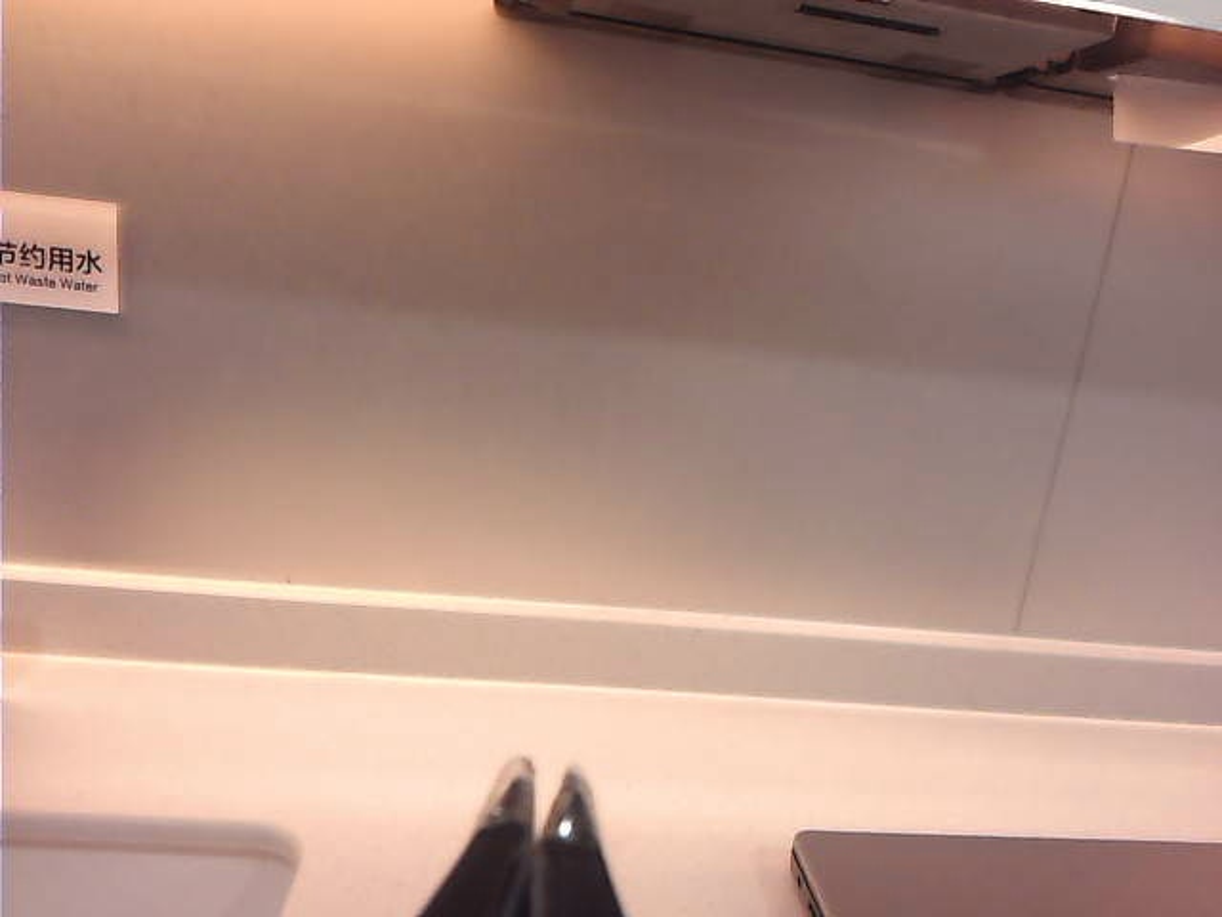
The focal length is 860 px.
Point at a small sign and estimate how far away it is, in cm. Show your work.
Position in the image: (60, 251)
Edge pixels: (61, 197), (61, 308)
Apparent size = 308 - 197 = 111 px
Actual size ≈ 6.1 cm
Distance = focal length × actual size / apparent size = 860 × 6.1 / 111 = 47.3 cm
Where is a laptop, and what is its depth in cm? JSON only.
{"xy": [1011, 874], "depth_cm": 40.5}
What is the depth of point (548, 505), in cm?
55.4
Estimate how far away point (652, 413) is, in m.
0.55
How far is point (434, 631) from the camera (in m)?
0.55
